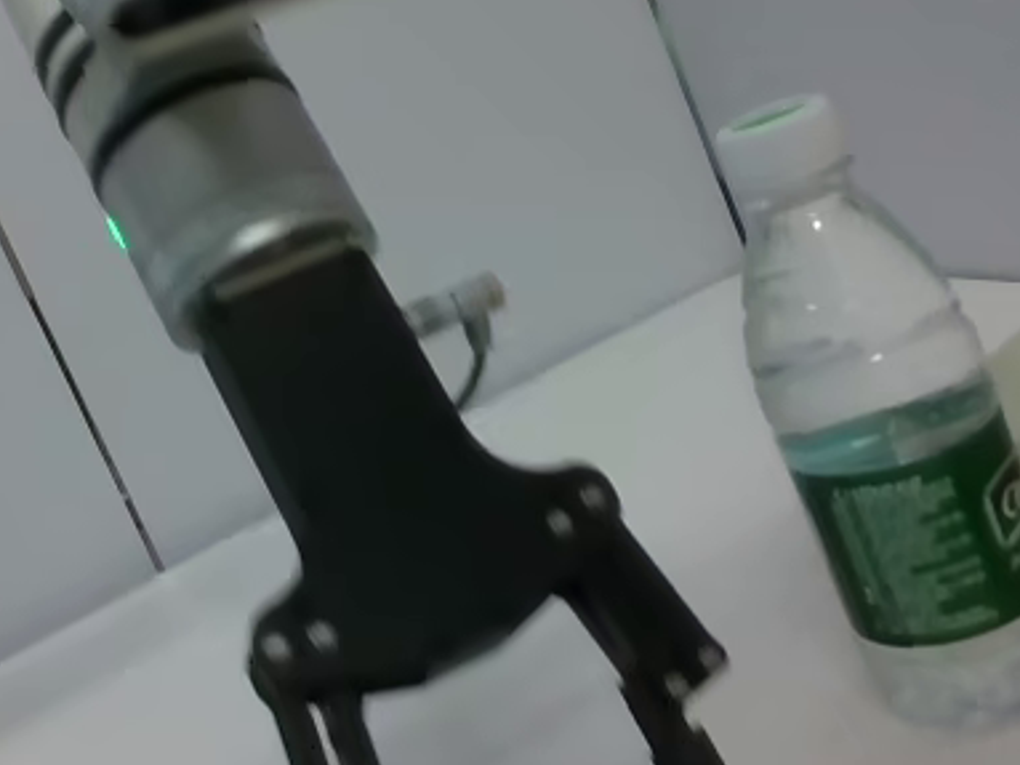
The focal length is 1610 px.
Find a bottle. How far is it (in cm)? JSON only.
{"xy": [890, 438], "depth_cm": 43.2}
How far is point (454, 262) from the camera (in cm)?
93.6
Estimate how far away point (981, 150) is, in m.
0.754
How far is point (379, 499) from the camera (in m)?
0.367
